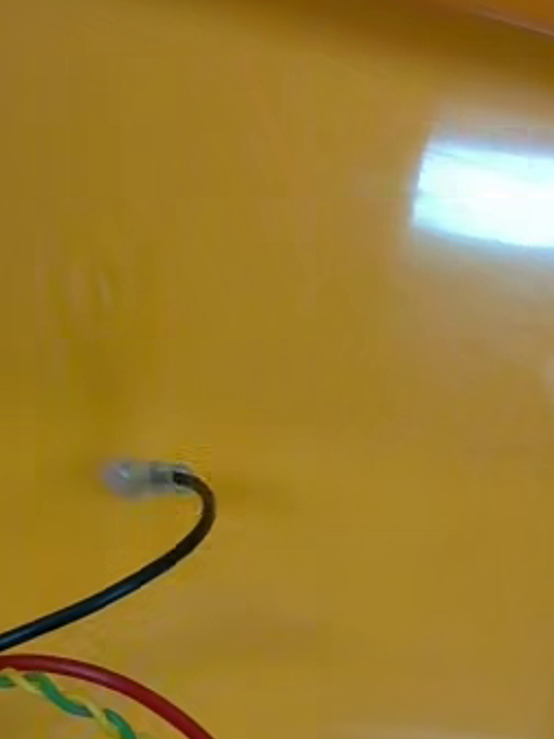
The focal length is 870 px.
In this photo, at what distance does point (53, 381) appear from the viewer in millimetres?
149

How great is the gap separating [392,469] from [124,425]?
50mm

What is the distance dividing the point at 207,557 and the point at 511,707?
72 millimetres

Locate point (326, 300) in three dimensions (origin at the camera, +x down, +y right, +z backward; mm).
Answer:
(-12, 9, -157)

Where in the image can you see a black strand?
[84, 612]

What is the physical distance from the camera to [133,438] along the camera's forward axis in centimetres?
15.2

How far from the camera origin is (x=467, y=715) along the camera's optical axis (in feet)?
0.56

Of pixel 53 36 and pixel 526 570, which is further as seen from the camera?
pixel 526 570

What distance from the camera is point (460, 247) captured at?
0.16 metres

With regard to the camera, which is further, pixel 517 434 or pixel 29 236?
pixel 517 434

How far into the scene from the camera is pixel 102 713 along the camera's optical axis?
0.16 metres

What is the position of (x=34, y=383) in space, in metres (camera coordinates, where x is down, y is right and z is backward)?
(0.003, -0.041, -0.148)

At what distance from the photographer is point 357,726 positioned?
0.17m

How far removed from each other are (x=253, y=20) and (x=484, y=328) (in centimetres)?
6.6

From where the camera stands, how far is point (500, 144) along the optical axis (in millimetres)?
160

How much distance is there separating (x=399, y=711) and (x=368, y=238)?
0.09 meters

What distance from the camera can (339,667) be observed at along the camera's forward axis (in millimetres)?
164
